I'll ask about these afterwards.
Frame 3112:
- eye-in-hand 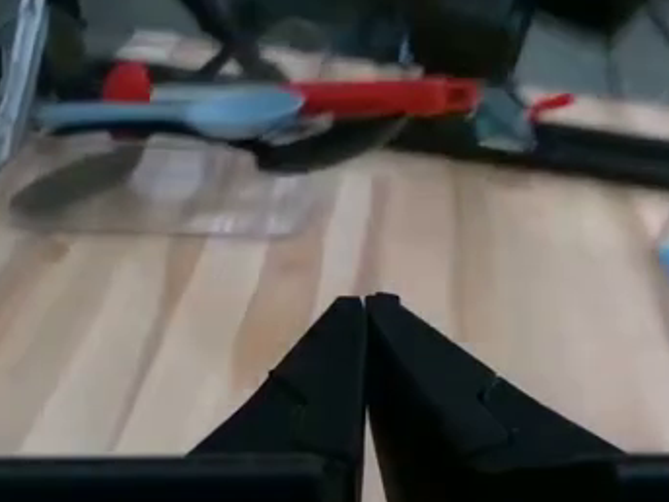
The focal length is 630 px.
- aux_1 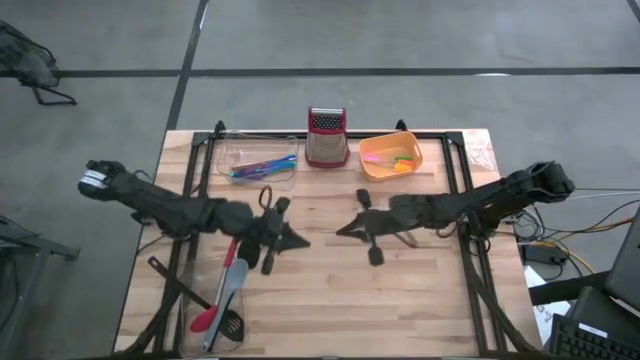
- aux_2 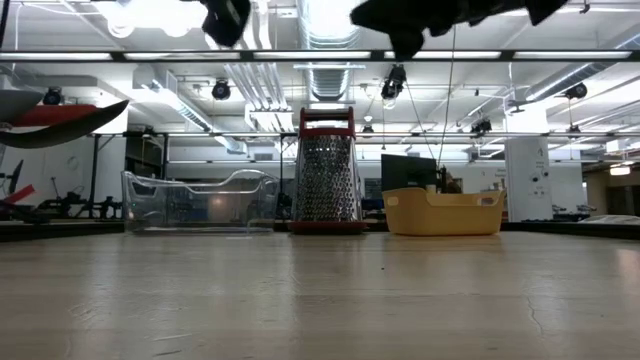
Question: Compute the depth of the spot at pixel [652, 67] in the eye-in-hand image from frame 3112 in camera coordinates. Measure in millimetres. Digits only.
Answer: 2914

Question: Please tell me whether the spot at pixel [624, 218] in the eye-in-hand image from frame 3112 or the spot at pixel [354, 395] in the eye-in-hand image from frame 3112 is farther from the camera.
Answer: spot at pixel [624, 218] in the eye-in-hand image from frame 3112

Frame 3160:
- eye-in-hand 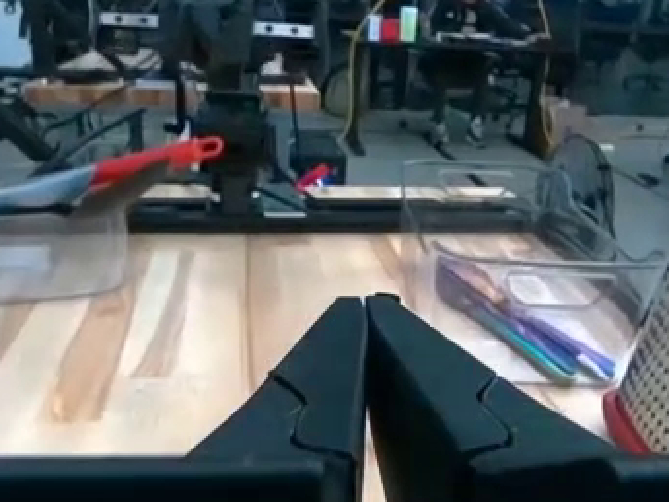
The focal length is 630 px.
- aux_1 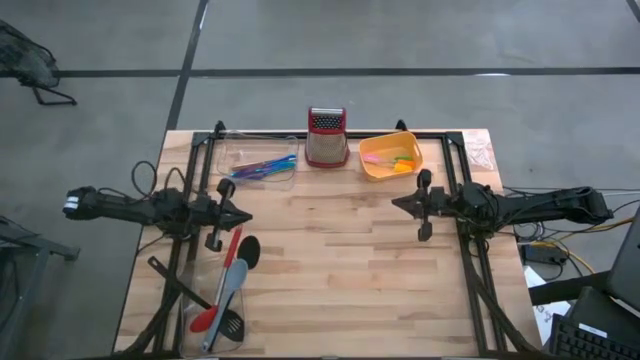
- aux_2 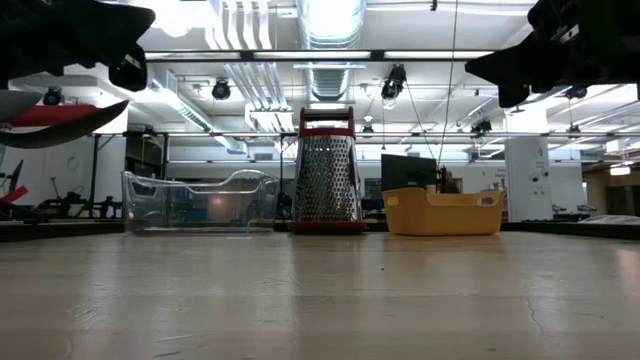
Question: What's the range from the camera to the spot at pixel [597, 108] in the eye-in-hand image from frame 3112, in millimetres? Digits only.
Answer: 688

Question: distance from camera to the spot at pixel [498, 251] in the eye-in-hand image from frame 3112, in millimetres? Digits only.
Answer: 490

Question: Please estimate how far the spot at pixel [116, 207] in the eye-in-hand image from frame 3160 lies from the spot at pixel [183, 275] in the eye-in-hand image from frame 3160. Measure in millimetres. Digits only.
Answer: 133

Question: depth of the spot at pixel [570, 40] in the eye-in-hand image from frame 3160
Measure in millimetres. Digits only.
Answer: 4393

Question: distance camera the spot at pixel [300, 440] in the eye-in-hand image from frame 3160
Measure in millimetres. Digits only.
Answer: 62

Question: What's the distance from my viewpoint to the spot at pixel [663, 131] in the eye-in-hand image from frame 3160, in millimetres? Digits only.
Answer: 4524

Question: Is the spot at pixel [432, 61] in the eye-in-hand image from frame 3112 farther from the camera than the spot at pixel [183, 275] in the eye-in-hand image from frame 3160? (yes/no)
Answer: No

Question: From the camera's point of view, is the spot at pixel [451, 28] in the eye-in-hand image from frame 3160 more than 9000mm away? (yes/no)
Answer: No

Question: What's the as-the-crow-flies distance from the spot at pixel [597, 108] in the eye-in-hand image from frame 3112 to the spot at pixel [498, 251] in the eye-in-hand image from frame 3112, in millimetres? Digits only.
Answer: 300

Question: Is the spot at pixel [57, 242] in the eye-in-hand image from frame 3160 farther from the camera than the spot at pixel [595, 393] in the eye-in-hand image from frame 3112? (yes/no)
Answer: Yes

